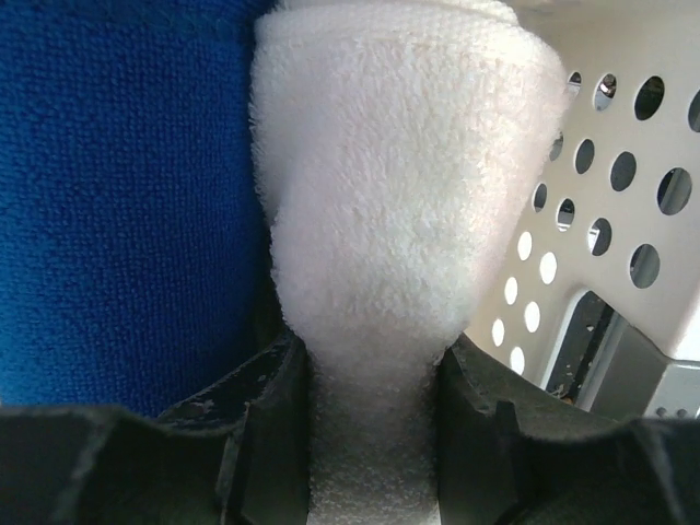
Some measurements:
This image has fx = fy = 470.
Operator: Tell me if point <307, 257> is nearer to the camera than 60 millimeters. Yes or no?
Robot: No
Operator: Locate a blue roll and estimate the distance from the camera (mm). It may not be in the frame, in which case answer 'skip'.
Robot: <89, 186>, 92 millimeters
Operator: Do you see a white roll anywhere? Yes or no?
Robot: Yes
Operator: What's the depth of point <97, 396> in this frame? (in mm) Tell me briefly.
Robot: The range from the camera to point <97, 396> is 109 millimeters.
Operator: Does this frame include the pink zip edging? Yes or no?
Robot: No
